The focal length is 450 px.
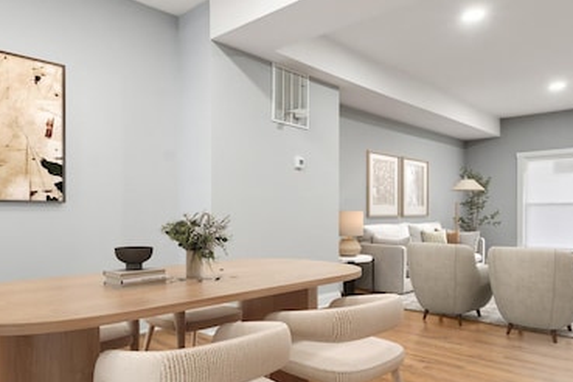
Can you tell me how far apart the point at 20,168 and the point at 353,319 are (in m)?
2.57

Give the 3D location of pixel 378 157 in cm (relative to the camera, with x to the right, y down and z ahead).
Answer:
(134, -48, 697)

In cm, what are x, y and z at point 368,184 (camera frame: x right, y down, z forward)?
(117, -8, 675)

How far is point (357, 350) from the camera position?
183 cm

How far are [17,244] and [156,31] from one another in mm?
2138

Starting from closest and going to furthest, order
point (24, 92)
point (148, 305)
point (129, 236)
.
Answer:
1. point (148, 305)
2. point (24, 92)
3. point (129, 236)

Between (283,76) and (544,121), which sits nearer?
(283,76)

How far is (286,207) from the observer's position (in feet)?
14.5

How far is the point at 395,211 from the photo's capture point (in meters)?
7.26

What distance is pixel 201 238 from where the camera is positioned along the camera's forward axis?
2010mm

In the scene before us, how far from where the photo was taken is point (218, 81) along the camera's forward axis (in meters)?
3.82

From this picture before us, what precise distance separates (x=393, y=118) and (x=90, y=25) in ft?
16.2

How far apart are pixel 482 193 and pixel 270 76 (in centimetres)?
615

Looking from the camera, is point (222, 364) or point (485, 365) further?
point (485, 365)

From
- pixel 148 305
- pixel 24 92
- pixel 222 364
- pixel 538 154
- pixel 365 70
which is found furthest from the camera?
pixel 538 154

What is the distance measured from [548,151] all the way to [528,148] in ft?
1.03

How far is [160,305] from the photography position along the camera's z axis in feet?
4.74

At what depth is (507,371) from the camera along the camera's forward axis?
9.99 ft

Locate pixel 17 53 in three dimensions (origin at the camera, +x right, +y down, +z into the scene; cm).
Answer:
(-189, -96, 299)

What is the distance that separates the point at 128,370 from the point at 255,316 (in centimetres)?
119

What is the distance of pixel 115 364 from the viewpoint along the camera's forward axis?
45.7 inches

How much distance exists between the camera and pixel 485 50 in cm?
524

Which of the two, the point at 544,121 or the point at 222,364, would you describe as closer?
the point at 222,364
